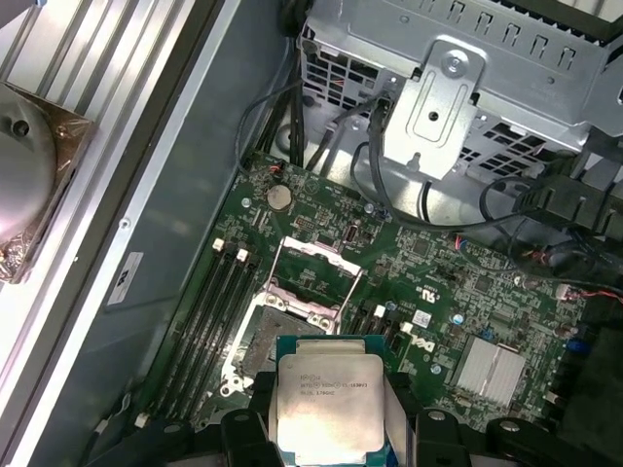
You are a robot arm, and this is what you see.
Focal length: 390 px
distance camera the silver drive cage @ (x=448, y=88)
No need to be exact. ~9 inches
Tell me the distance from the viewpoint to the cpu cover @ (x=316, y=249). No need to be exact. ~12 inches
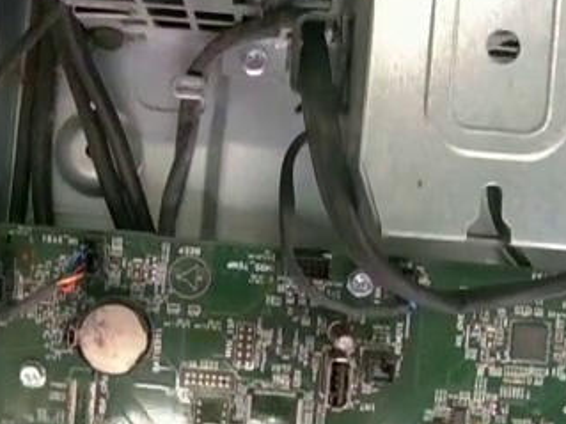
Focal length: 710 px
distance camera the glossy green motherboard @ (x=213, y=401)
No need to be exact. ~8 inches
Tell me the distance from the viewpoint to point (x=109, y=302). No need to be exact. ~8 inches
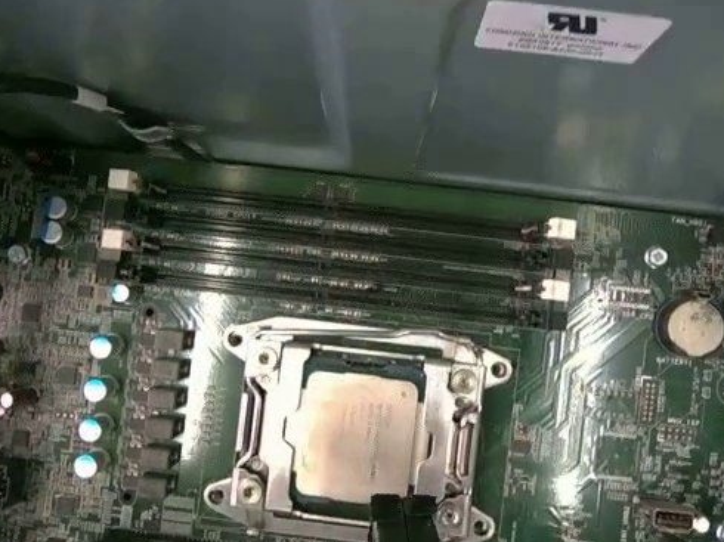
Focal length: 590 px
distance camera the coin battery @ (x=693, y=325)
No need to be exact. ~8 inches
Tell me the distance from the viewpoint to the cpu cover @ (x=356, y=344). No need to be exact. ~8 inches
